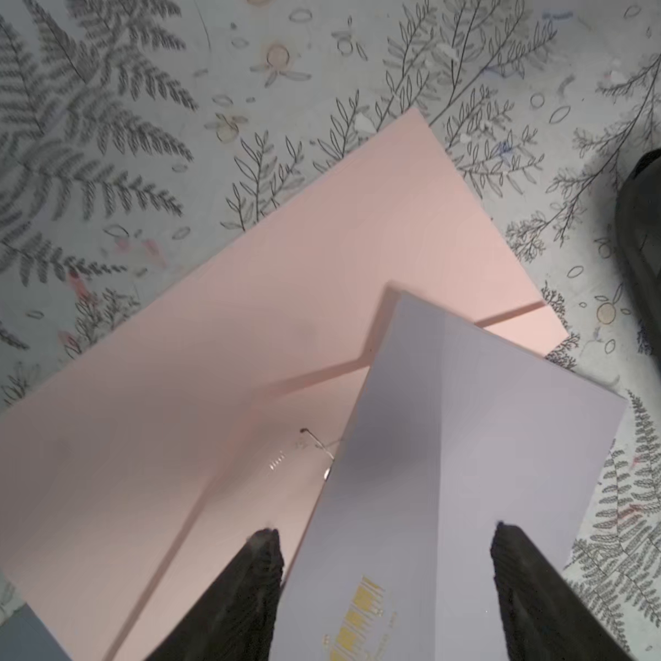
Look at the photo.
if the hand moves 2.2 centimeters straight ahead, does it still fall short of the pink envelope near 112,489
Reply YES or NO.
YES
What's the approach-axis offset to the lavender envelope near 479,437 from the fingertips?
5.5 centimeters.
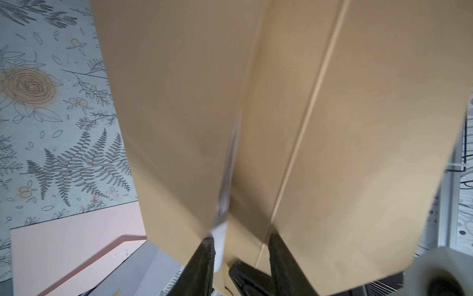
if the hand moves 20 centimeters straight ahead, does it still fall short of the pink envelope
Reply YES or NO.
NO
